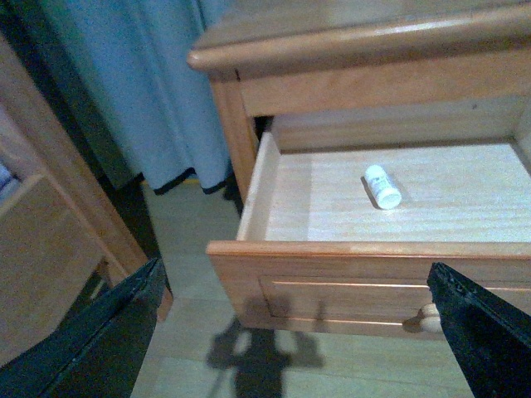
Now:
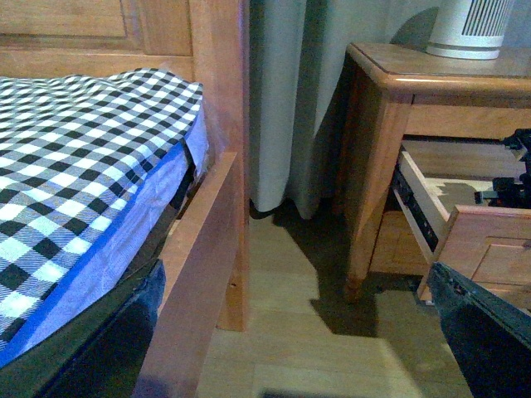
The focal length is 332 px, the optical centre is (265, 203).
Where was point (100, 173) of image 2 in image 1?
out of view
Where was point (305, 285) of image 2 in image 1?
hidden
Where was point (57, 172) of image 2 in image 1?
out of view
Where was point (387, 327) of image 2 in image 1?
hidden
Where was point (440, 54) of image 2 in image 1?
out of view
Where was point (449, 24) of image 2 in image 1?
out of view
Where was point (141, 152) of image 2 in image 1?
out of view
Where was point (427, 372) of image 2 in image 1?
out of view
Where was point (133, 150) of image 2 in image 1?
out of view
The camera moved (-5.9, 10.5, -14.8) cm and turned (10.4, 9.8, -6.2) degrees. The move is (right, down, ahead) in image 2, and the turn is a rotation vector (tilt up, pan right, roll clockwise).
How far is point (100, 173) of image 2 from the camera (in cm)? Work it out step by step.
Match in image 1: out of view, so can't triangulate
Estimated depth ≈ 22.0 cm
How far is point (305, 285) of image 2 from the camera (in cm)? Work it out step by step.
Match in image 1: hidden, so can't triangulate
Estimated depth ≈ 77.5 cm
